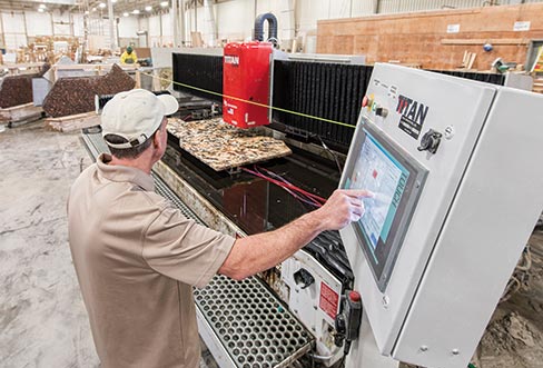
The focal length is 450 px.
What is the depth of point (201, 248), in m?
1.37
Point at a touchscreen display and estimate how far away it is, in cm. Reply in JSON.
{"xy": [387, 197], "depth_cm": 122.7}
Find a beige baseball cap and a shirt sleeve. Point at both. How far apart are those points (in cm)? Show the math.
Beige baseball cap: at (136, 116), depth ≈ 146.0 cm
Shirt sleeve: at (185, 248), depth ≈ 136.0 cm
Gap across the image ≈ 45.1 cm
Depth gap = 146.0 - 136.0 = 10.0 cm
Straight-line distance = sqrt(gap across the image^2 + depth gap^2) = sqrt(45.1^2 + 10.0^2) = 46.2 cm
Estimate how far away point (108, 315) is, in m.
1.49
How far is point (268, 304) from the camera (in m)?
2.01
